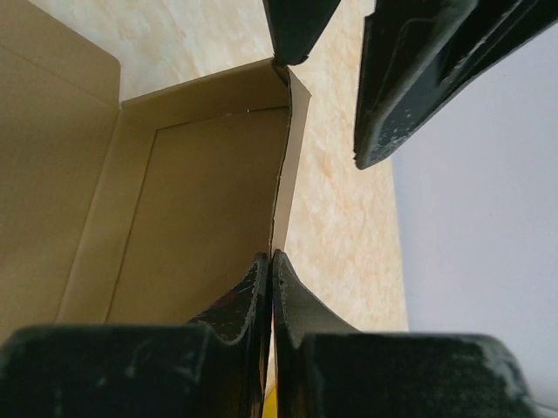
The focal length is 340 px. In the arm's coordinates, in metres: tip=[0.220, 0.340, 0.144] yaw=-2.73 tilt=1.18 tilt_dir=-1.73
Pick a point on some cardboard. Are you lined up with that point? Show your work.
Cardboard: at (140, 204)
Where the gripper would land if lowered straight down: (112, 242)
Offset right in the image ≈ 0.017 m
Offset up in the image ≈ 0.026 m
Image right, in the arm's axes = (cos(yaw), sin(yaw)) = (cos(-2.73), sin(-2.73)) = (-0.916, -0.400)
Image up, in the arm's axes = (-sin(yaw), cos(yaw)) = (0.400, -0.916)
Move = offset right × image right + offset up × image up = 0.017 × (-0.916, -0.400) + 0.026 × (0.400, -0.916) = (-0.005, -0.031) m
Goal = tip + move = (0.220, 0.340) + (-0.005, -0.031) = (0.215, 0.309) m
Length of the move = √((-0.005)² + (-0.031)²) = 0.031 m
Lined up (within 0.02 m)? 0.031 ≥ 0.02, so no
